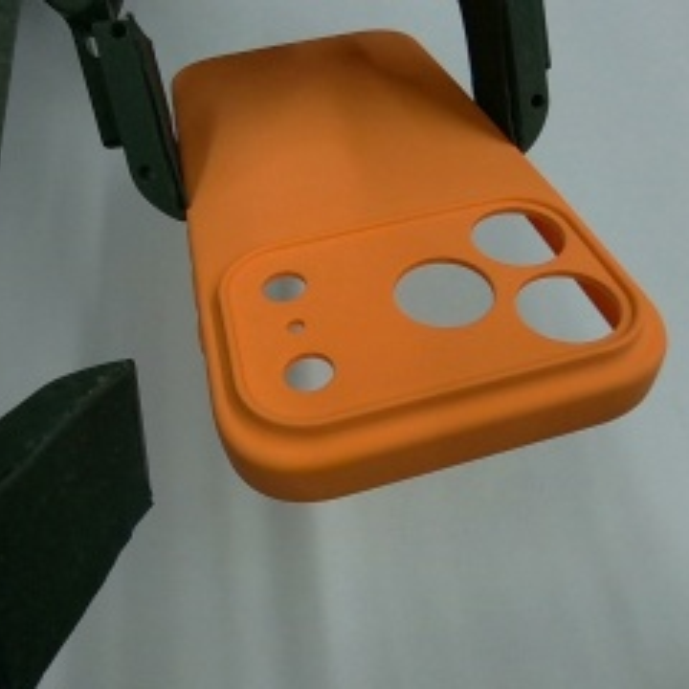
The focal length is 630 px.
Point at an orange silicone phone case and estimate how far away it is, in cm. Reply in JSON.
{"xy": [351, 165], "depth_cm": 14.1}
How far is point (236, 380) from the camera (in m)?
0.097
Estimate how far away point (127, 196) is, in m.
0.242
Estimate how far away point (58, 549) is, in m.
0.071
